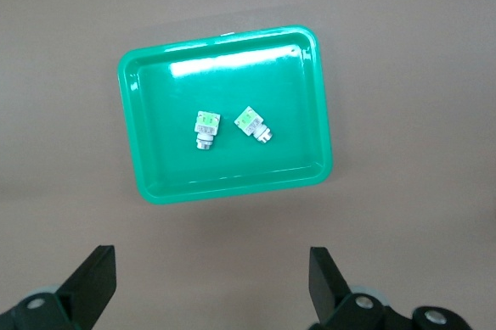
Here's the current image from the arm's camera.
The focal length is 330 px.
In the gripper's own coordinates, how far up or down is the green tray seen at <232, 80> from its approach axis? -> Up: 0.112 meters.
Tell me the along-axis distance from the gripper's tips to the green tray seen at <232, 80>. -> About 0.414 meters.
